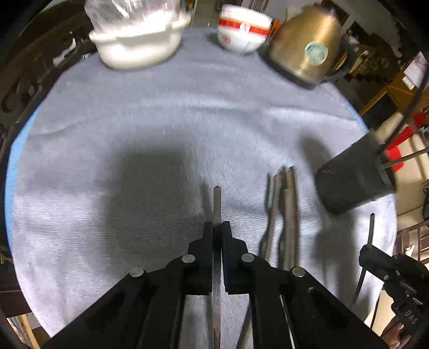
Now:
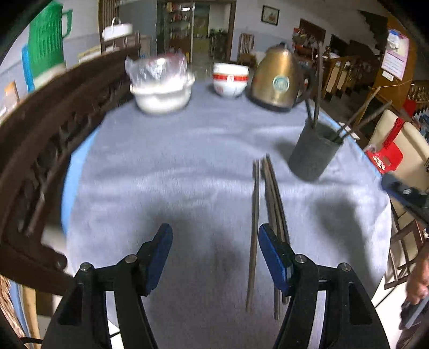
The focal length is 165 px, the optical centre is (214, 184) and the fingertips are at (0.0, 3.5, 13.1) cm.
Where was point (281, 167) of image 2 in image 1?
[306, 188]
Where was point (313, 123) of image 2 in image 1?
[382, 150]
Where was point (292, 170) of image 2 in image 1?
[318, 192]
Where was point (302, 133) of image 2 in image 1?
[353, 148]
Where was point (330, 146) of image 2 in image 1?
[385, 186]
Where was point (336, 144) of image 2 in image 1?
[392, 186]
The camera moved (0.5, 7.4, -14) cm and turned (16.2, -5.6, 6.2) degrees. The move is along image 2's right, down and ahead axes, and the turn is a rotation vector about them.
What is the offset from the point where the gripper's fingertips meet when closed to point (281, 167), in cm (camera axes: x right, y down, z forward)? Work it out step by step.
Same point in image 1: (306, 188)
Lens distortion: noticeable, but triangulation still works here
Corrected for the turn = (306, 188) rotated by (-16.2, 5.6, -6.2) degrees = (335, 226)
Disparity in y = 226 − 167 = 59 px
Pixels from centre = 226 − 184 = 42 px
Depth = (focal length × move down − pixels from centre × move ahead) / disparity = (165 × 7.4 − 42 × (-14)) / 59 = (1221 − (-588)) / 59 = 1809 / 59 = 30.7 cm
Right of the camera ≈ 13.3 cm
Down from the camera ≈ -3.4 cm
Offset = (right, down, depth) − fingertips = (13.3, -3.4, 30.7) − (0.0, 3.5, 13.1) = (13.3, -6.9, 17.6) cm
Between the fingers? no
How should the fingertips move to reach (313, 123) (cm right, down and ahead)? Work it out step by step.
Same point in image 1: (382, 150)
Lens distortion: too large to triangulate
Depth by eye ≈ 21.6 cm
Right of the camera ≈ 15.9 cm
Down from the camera ≈ -9.7 cm
Offset = (right, down, depth) − fingertips = (15.9, -9.7, 21.6) − (0.0, 3.5, 13.1) = (15.9, -13.2, 8.5) cm
Between the fingers? no
